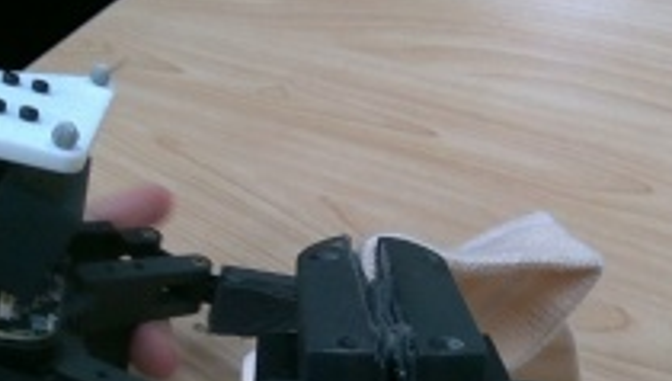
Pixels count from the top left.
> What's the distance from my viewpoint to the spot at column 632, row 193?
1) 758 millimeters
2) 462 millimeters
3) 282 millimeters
3)
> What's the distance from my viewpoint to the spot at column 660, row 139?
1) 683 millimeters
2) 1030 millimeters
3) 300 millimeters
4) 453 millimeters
3)
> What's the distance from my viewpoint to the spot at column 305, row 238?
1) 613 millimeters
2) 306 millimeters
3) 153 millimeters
2)
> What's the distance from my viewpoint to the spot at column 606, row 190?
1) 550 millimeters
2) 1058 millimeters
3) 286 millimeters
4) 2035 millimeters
3)
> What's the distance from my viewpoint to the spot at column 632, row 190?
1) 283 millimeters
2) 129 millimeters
1)
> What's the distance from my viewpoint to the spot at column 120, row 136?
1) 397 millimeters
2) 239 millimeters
1)
